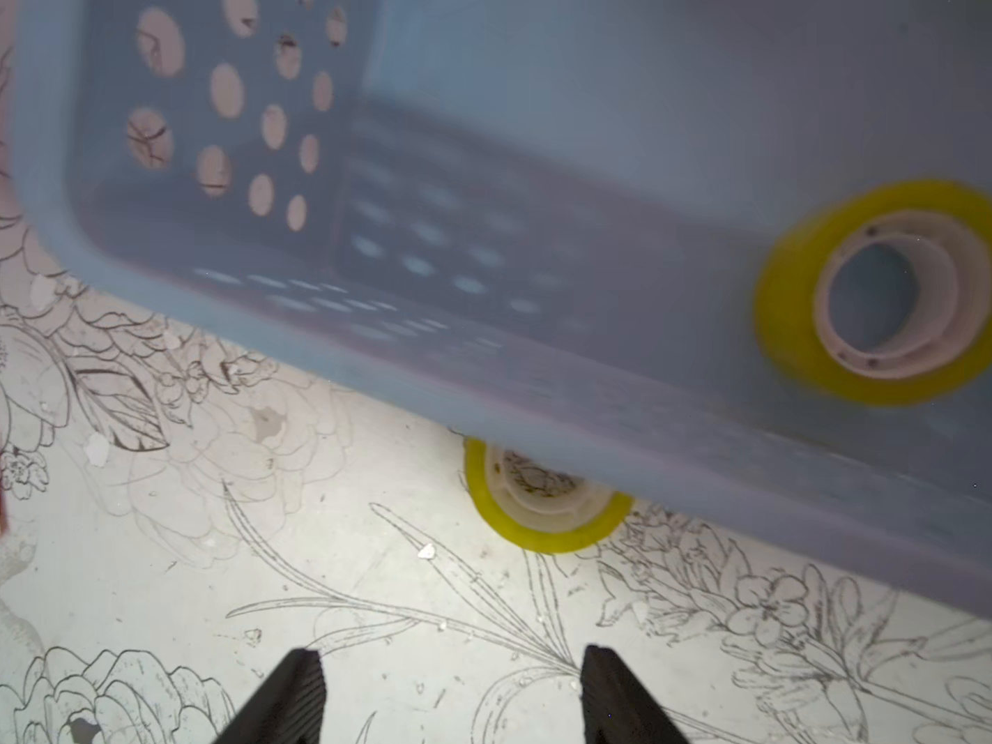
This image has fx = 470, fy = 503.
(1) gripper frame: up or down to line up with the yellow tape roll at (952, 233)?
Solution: up
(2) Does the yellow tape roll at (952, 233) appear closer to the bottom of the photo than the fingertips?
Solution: no
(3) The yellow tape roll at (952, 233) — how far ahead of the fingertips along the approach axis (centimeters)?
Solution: about 5.2 centimeters
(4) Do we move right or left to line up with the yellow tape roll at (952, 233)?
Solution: right
